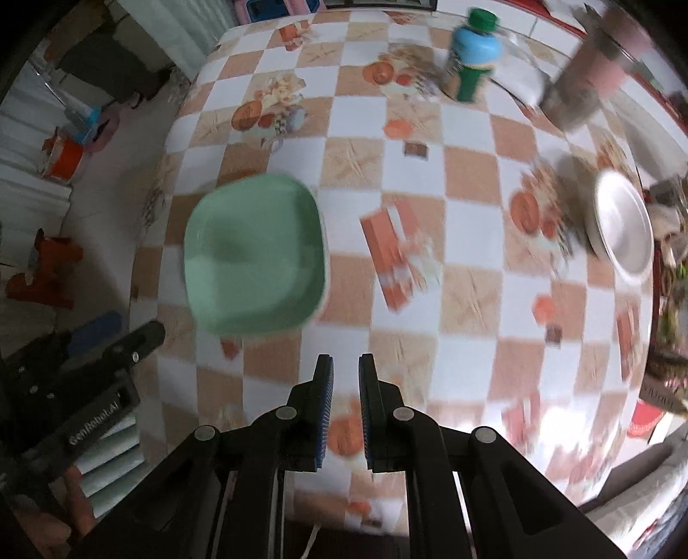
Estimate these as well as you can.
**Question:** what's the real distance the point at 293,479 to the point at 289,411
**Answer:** 23.4 centimeters

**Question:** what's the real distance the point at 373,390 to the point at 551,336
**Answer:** 23.6 centimeters

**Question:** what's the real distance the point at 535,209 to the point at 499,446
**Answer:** 26.0 centimeters

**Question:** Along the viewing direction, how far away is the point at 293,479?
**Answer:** 23.8 centimeters

